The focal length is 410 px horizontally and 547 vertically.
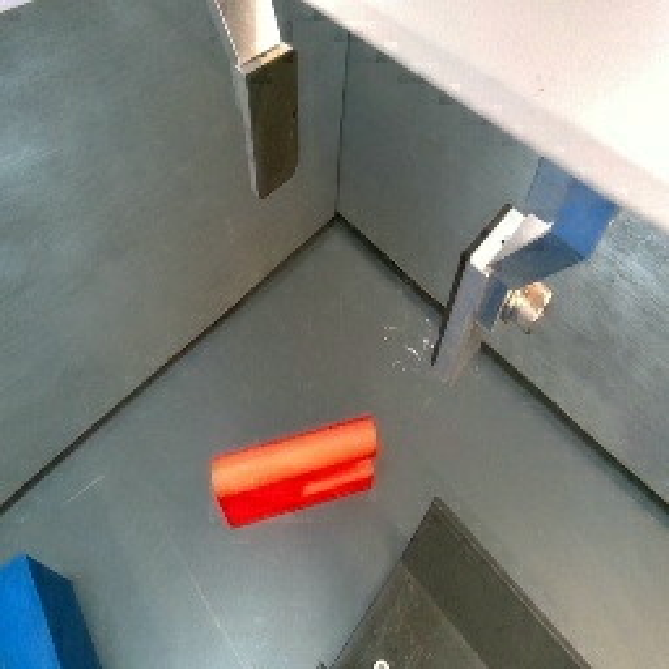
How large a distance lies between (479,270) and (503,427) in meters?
0.233

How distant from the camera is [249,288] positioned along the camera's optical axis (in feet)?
1.194

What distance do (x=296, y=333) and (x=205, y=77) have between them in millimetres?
176

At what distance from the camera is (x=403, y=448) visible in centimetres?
30.4

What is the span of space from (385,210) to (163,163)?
0.194m

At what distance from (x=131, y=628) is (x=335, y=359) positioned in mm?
198

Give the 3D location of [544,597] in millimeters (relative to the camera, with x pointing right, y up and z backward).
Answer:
(138, -124, -257)

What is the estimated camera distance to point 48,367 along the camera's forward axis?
0.288 meters

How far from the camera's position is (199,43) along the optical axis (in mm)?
332

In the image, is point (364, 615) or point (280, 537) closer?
point (364, 615)

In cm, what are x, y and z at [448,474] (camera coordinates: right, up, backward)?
(8.8, -7.4, -29.5)

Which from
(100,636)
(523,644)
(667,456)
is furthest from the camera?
(667,456)

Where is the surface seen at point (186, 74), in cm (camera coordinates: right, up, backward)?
(-11.3, 15.9, -32.8)

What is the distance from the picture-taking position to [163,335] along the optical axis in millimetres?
328

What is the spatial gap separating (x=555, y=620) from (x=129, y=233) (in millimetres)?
355

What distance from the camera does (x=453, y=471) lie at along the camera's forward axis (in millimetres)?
296

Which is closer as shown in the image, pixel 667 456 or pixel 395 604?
pixel 395 604

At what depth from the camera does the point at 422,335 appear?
1.153ft

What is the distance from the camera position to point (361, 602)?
25.7cm

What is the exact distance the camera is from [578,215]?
0.294ft

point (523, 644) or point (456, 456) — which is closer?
point (523, 644)

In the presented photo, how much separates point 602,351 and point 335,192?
0.822 ft

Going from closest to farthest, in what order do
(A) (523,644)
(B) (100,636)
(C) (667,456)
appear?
(A) (523,644) → (B) (100,636) → (C) (667,456)
